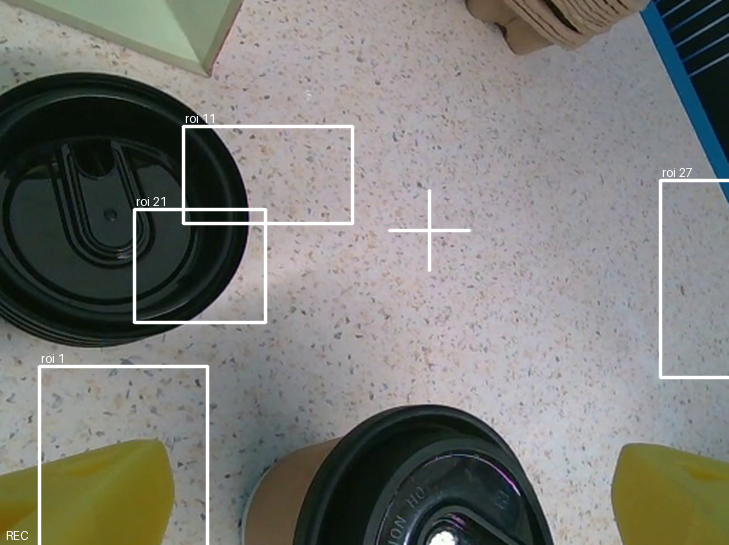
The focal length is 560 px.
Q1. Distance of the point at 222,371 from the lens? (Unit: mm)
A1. Roughly 242 millimetres.

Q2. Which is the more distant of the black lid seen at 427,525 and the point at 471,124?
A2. The point at 471,124.

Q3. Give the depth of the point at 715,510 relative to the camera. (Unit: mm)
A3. Roughly 66 millimetres.

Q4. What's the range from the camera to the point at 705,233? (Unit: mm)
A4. Roughly 505 millimetres.

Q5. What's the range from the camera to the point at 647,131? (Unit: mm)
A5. Roughly 499 millimetres.

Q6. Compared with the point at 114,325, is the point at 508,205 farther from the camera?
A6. Yes.

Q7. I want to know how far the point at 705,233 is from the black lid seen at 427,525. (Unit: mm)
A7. Roughly 476 millimetres.

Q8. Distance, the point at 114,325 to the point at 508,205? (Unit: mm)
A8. Roughly 267 millimetres.

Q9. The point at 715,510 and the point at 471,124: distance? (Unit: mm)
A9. Roughly 333 millimetres.

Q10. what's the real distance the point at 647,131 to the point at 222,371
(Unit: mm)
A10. Roughly 448 millimetres.

